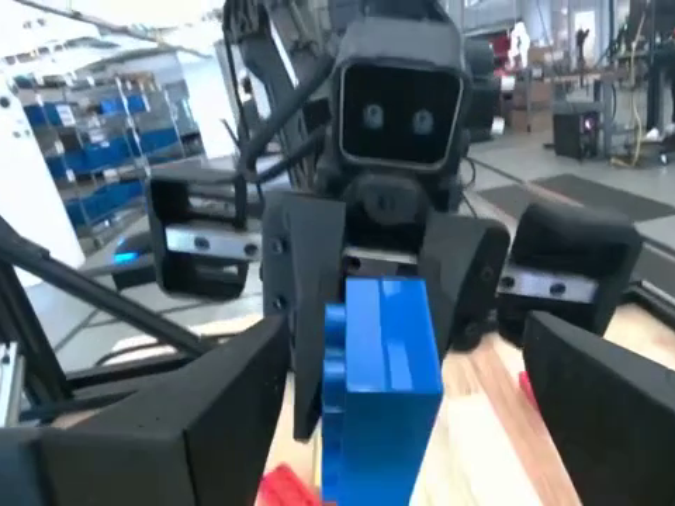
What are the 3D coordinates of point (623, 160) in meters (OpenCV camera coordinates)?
(2.652, -0.853, 4.034)

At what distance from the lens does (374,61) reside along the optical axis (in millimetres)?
160

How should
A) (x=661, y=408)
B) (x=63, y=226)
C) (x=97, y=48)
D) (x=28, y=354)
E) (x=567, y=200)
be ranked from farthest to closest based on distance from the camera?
(x=97, y=48) > (x=63, y=226) > (x=567, y=200) > (x=28, y=354) > (x=661, y=408)

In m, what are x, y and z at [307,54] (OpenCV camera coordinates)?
(-0.024, -0.162, 0.370)

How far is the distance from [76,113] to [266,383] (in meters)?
5.127

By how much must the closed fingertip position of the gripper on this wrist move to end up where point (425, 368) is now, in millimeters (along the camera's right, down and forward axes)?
(3, 8, -6)

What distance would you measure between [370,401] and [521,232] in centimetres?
11.8

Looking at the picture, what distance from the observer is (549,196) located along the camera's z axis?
356.5cm

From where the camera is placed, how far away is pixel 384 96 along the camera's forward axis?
0.168 metres

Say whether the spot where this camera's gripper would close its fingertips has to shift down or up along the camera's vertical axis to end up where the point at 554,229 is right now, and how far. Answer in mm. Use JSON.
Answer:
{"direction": "up", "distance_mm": 28}

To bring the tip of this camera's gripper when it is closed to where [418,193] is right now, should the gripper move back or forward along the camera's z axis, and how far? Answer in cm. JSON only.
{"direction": "forward", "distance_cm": 7.7}

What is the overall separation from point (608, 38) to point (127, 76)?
4622mm

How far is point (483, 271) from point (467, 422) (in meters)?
0.300

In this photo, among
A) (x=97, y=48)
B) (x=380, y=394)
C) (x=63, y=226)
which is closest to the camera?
(x=380, y=394)

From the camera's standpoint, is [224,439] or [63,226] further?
[63,226]

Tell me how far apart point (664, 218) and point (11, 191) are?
4773 millimetres

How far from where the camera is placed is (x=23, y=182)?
12.372 feet

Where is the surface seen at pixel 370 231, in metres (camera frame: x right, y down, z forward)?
(0.014, -0.009, 0.192)

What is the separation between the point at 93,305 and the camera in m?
0.526

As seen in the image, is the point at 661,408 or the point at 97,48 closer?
the point at 661,408

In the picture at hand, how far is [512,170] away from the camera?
176.29 inches

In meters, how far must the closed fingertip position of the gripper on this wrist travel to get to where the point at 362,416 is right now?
0.023

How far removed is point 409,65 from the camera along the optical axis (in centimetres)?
16.0

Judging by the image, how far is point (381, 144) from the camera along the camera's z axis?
7.17 inches

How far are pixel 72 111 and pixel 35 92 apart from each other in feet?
1.020

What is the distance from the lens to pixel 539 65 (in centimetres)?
462.6

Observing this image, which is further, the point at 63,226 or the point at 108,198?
the point at 108,198
